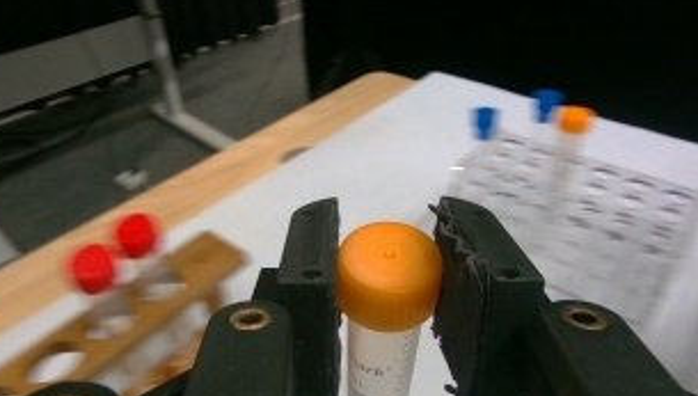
From the look of it, the surface at (33, 97) is 1.5 m from the camera.
In this image, the surface at (78, 104) is behind the surface at (90, 49) by roughly 0.4 m.
Of the pair the surface at (511, 156) and the surface at (216, 149), the one farther out is the surface at (216, 149).
